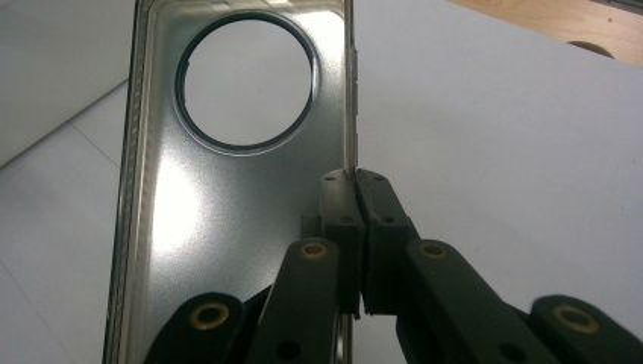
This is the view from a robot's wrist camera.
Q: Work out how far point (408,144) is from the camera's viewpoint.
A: 233 millimetres
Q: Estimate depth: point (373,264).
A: 75 millimetres
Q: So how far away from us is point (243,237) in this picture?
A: 98 millimetres
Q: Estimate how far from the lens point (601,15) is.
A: 309 millimetres
